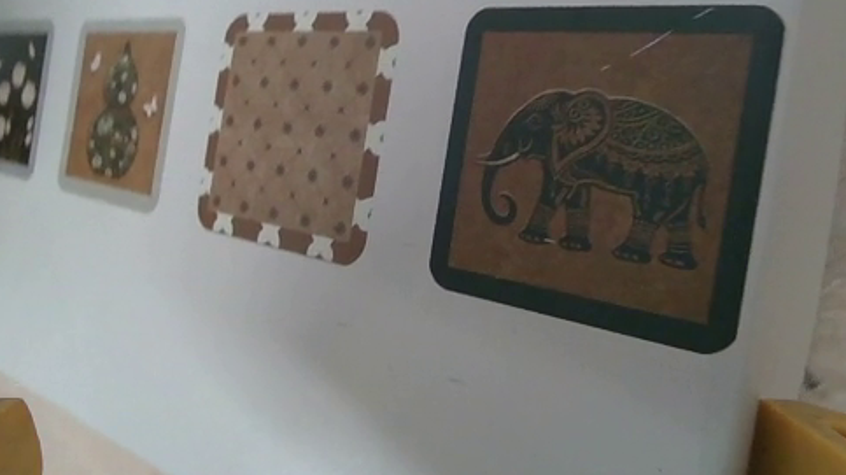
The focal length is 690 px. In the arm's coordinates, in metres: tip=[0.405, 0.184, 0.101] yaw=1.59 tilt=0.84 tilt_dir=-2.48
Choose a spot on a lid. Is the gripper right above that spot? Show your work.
Lid: pixel (351, 346)
Going straight down, the gripper lands at: (417, 423)
Offset right in the image ≈ -0.012 m
Offset up in the image ≈ 0.010 m
Image right, in the arm's axes = (cos(yaw), sin(yaw)) = (cos(1.59), sin(1.59)) = (-0.019, 1.000)
Image up, in the arm's axes = (-sin(yaw), cos(yaw)) = (-1.000, -0.019)
Move = offset right × image right + offset up × image up = -0.012 × (-0.019, 1.000) + 0.010 × (-1.000, -0.019) = (-0.010, -0.012) m
Target = tip + move = (0.405, 0.184) + (-0.010, -0.012) = (0.395, 0.172) m
Length of the move = √((-0.010)² + (-0.012)²) = 0.016 m
Lined up (within 0.02 m)? 0.016 < 0.02, so yes
